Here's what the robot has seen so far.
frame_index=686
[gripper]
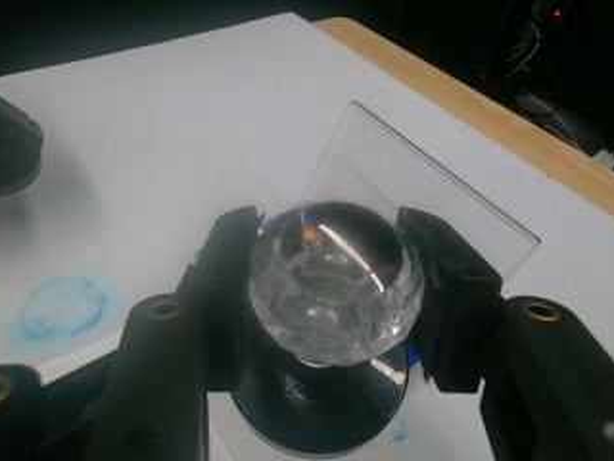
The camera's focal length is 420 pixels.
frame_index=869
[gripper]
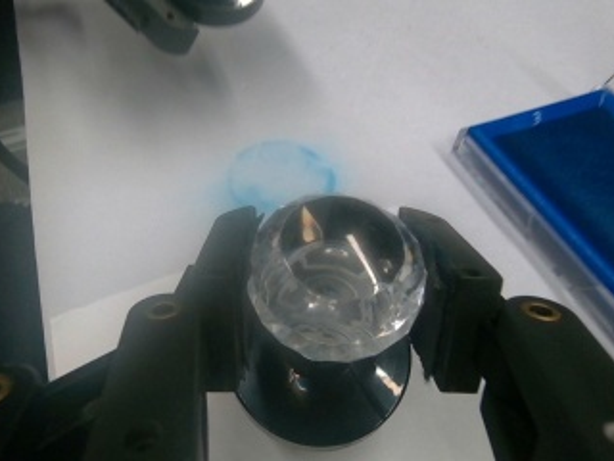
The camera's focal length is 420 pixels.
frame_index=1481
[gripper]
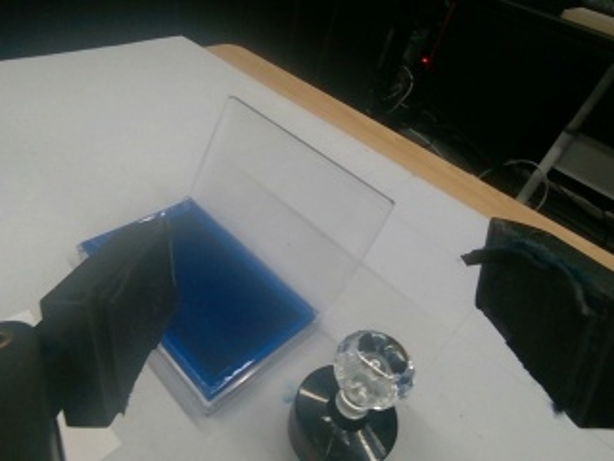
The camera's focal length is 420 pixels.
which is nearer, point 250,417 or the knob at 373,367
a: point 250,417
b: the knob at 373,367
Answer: b: the knob at 373,367
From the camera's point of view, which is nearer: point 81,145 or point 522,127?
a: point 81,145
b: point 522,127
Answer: a: point 81,145
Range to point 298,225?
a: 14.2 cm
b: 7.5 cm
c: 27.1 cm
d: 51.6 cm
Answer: c: 27.1 cm
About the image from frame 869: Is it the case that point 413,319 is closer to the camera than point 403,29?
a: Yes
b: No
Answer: a: Yes
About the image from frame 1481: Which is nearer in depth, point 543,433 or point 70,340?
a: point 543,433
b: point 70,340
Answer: b: point 70,340
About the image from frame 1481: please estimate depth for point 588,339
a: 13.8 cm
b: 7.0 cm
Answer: b: 7.0 cm
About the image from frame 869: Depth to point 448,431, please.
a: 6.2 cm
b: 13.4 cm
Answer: b: 13.4 cm
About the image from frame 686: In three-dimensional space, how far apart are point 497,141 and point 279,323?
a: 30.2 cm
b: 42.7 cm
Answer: b: 42.7 cm
